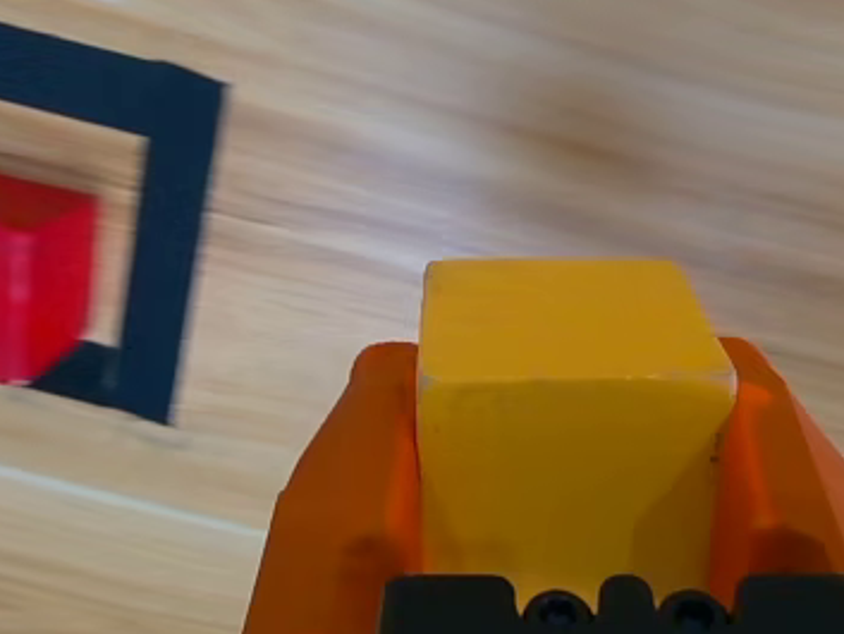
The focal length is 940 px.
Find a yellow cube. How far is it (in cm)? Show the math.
Location: (575, 376)
Endpoints: (419, 433), (718, 433)
Size in pixels = 718 - 419 = 299 px
Physical size ≈ 3.9 cm
Distance = focal length × physical size / size in pixels = 940 × 3.9 / 299 = 12.3 cm
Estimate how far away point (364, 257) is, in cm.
25.7
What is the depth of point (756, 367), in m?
0.134
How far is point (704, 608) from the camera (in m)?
0.085
